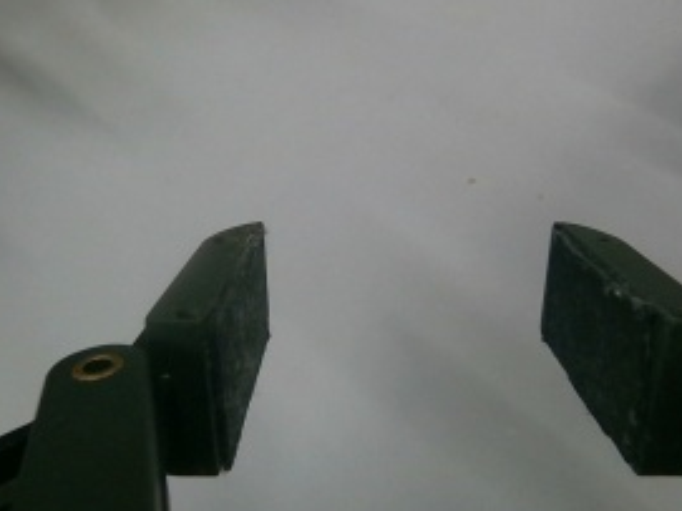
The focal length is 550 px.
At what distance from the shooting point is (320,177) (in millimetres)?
192

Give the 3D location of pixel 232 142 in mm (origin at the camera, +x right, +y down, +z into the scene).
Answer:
(-41, -43, 208)

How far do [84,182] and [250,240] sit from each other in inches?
5.85

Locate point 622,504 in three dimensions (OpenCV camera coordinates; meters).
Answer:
(0.066, 0.059, 0.127)

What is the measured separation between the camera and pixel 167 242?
0.19m

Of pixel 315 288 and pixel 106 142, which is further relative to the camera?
pixel 106 142

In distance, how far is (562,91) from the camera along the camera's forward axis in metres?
0.19

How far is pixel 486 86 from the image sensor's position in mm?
197

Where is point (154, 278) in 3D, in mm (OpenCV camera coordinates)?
(-62, 7, 186)

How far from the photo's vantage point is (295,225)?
18.5 cm

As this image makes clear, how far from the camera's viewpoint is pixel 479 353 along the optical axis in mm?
151

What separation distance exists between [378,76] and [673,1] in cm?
11.6

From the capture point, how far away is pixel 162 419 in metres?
0.07

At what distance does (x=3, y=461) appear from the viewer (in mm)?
65

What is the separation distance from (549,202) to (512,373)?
0.187 ft

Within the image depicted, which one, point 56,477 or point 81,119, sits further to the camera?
point 81,119

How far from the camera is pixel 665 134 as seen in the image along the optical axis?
0.566ft

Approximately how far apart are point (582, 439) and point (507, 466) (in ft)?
0.07

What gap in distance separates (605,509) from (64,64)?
27.1 centimetres

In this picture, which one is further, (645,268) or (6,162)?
(6,162)

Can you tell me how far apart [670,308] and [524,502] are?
0.271 ft

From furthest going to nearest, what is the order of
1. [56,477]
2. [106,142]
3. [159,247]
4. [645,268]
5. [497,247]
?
1. [106,142]
2. [159,247]
3. [497,247]
4. [645,268]
5. [56,477]

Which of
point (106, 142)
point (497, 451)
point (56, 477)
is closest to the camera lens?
point (56, 477)
